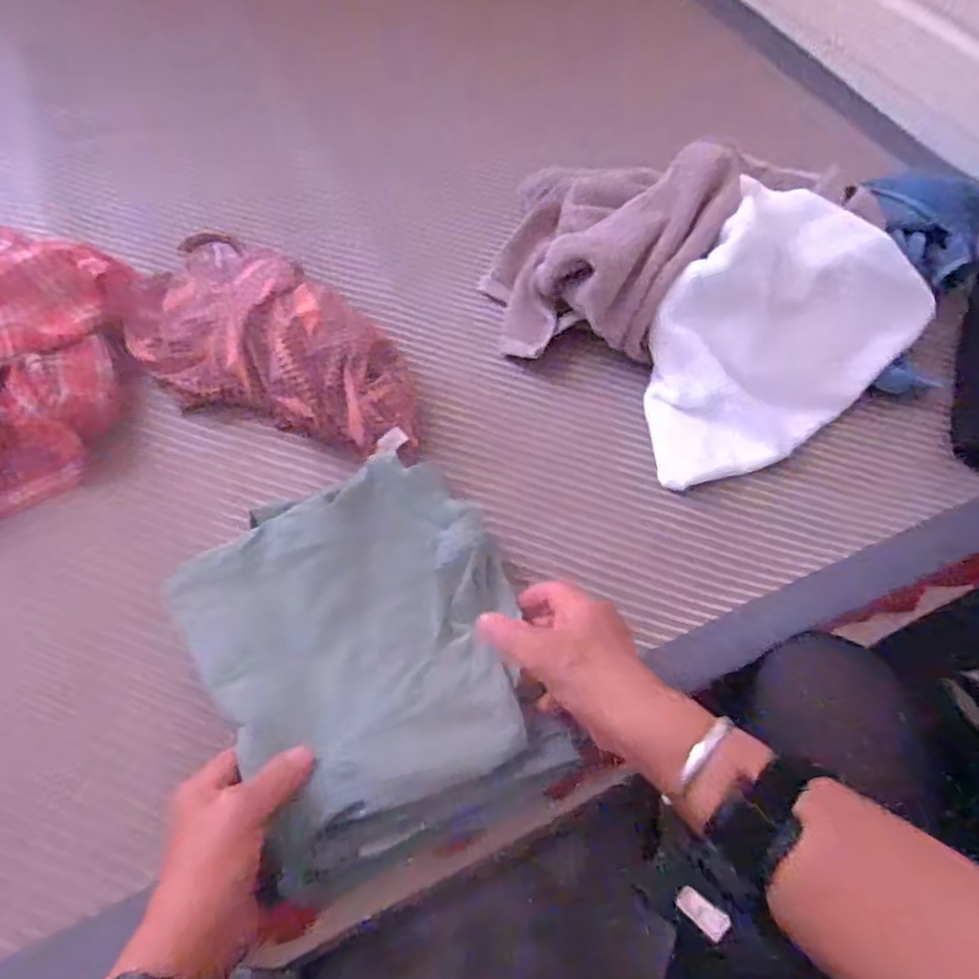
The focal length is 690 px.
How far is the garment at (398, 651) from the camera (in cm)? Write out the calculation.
Edges: (264, 507), (404, 856)
Actual size ≈ 25.6 cm
Size in the image = √((404 - 264)² + (856 - 507)²) = 376 px
Depth = focal length × actual size / size in the image = 690 × 25.6 / 376 = 47.0 cm
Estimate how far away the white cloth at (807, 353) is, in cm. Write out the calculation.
Edges: (852, 212), (675, 491)
Actual size ≈ 29.0 cm
Size in the image = √((852 - 675)² + (491 - 212)²) = 330 px
Depth = focal length × actual size / size in the image = 690 × 29.0 / 330 = 60.6 cm
